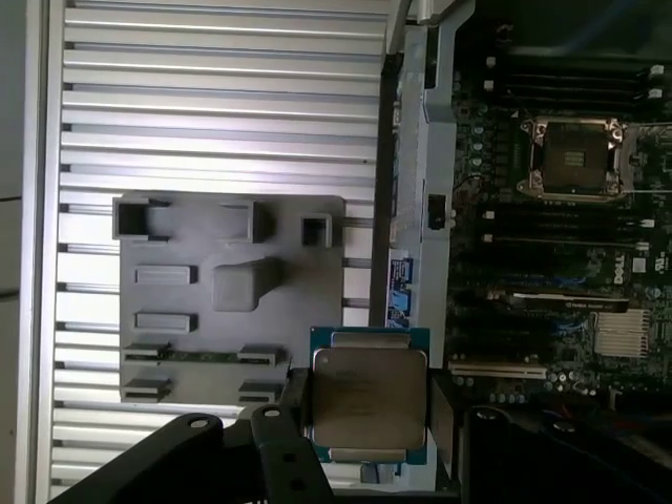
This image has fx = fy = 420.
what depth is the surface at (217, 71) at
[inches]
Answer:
15.9 inches.
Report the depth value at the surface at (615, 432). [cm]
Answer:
34.2 centimeters.
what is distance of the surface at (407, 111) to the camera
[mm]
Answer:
311 millimeters.
